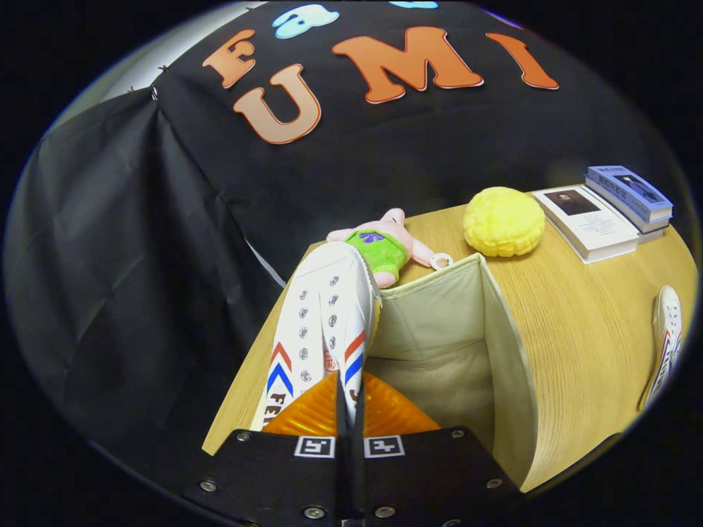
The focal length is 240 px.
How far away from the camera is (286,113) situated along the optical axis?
0.609 meters

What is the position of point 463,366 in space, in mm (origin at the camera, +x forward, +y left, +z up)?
(241, -134, -140)

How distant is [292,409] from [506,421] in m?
0.178

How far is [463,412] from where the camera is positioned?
19.3 cm

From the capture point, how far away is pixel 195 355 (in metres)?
0.649

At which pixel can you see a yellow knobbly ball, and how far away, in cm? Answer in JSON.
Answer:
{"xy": [504, 221], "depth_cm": 31.7}

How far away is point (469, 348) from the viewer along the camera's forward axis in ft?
0.832

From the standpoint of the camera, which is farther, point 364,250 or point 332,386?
point 364,250

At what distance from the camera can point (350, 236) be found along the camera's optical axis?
0.438 meters

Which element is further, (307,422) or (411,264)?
(411,264)

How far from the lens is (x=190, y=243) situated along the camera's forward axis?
2.439 ft

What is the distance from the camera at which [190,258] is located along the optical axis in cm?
75.0

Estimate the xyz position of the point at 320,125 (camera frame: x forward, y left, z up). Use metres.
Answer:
(0.621, 0.094, 0.488)

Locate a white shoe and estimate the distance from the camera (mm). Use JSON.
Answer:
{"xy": [322, 322], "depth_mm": 149}

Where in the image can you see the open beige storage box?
(512, 344)

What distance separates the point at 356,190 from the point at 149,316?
2.621 feet

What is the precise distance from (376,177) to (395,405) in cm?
72.2

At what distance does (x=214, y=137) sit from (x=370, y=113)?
59.8 cm

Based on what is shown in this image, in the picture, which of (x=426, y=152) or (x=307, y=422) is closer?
(x=307, y=422)

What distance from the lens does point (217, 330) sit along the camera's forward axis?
79.8cm

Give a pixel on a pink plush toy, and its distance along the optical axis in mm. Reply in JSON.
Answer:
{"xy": [388, 245], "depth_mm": 405}

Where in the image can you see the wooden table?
[593,307]
